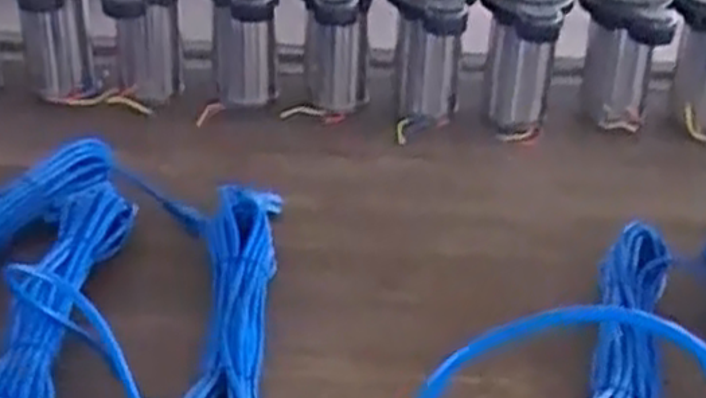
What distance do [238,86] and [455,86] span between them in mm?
294

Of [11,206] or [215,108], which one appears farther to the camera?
[215,108]

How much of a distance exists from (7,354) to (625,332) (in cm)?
52.3

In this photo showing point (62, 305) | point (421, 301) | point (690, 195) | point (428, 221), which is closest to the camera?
point (62, 305)

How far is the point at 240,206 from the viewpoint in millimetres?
1030

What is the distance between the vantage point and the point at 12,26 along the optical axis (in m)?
1.346

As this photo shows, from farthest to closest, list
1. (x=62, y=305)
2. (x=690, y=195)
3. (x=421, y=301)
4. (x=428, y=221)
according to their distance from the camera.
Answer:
1. (x=690, y=195)
2. (x=428, y=221)
3. (x=421, y=301)
4. (x=62, y=305)

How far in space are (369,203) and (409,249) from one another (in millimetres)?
151

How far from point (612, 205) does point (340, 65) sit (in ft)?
1.293

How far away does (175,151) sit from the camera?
1253mm

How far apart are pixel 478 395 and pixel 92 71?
0.748m

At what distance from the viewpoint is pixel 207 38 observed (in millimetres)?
1386

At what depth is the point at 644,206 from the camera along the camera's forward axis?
1167mm

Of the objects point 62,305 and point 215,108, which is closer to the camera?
point 62,305

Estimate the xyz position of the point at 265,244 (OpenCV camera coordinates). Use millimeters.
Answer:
(-88, 46, 1010)

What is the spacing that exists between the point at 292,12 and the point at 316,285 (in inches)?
17.89

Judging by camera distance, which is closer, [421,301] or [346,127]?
[421,301]

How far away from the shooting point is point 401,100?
132.6 cm

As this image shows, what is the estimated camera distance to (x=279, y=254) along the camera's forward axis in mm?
1062

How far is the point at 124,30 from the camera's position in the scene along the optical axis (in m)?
1.264

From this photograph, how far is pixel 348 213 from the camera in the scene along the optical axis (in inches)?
45.87

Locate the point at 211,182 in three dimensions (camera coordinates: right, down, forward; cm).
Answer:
(-17.5, -2.1, 124.2)

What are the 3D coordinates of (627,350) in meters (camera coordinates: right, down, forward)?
(0.231, 0.128, 0.836)
